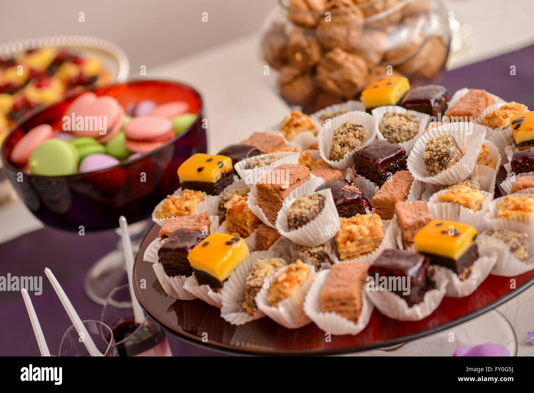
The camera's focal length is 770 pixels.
What's the distance to the white paper cupcake liner near (x=400, y=304) from the camera position?
Answer:
Around 46.9 cm
how far is the white paper cupcake liner near (x=400, y=304) from the brown sponge cake cube near (x=344, y=290) in real life
Answer:
Around 3.6 cm
is the camera less than 30 cm away from the spot at (x=196, y=278)
Answer:
No
What depth does the camera see the spot at (x=532, y=264) at?
Answer:
Around 48.4 cm
Identify the one closer to the camera: the spot at (x=215, y=265) or the spot at (x=140, y=201).
Answer:
The spot at (x=215, y=265)
Give me the range from the camera to the brown sponge cake cube near (x=344, y=290).
Answer:
Around 48.1 cm
